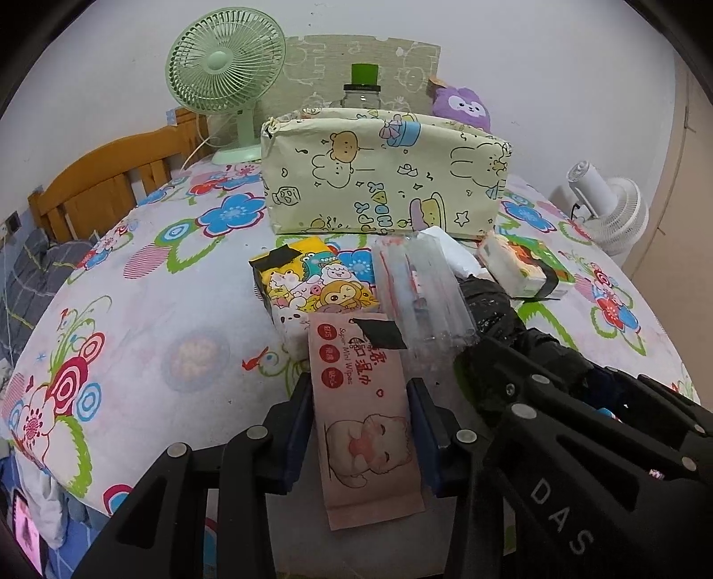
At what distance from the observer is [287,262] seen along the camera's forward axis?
15.7 centimetres

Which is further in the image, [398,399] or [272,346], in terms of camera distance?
[272,346]

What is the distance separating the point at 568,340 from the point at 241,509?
20.7cm

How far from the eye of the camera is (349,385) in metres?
0.103

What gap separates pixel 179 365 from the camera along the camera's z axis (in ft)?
0.426

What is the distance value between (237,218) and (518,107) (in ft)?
2.443

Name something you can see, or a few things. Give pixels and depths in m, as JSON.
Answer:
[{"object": "open cartoon-print box", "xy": [383, 178], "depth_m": 0.188}, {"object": "yellow cartoon tissue pack", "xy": [312, 280], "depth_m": 0.146}, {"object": "flowered bed", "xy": [147, 320], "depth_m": 0.150}]

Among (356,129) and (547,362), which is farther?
(356,129)

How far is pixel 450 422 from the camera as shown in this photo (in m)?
0.082

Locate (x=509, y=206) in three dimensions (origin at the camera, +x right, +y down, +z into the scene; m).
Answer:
(0.203, -0.142, 0.313)

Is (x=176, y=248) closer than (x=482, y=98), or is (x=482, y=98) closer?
(x=176, y=248)

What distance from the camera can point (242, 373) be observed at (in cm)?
13.1

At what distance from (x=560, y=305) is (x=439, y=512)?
18.1cm

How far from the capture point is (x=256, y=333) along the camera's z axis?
0.150 meters

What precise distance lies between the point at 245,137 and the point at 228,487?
0.590 metres

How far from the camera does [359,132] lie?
0.523 feet

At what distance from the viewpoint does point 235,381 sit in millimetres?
127

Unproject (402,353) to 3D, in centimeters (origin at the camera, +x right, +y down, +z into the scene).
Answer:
(1.9, 1.9, 11.8)
